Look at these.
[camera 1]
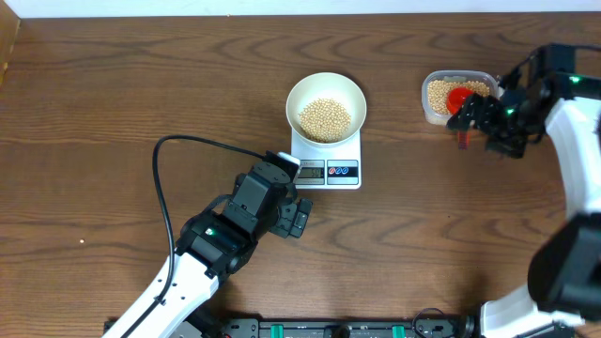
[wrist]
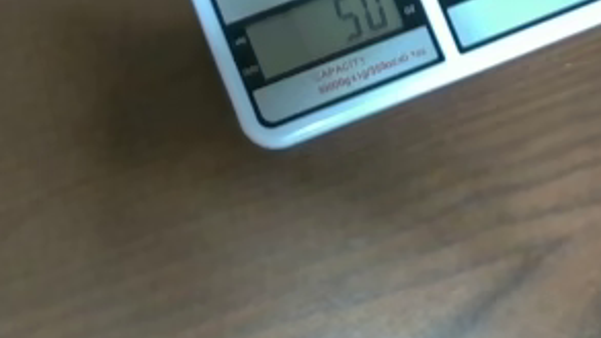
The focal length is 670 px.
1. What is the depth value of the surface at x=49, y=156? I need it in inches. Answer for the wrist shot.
about 9.0 inches
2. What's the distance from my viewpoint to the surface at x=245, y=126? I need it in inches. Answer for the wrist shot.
about 8.7 inches
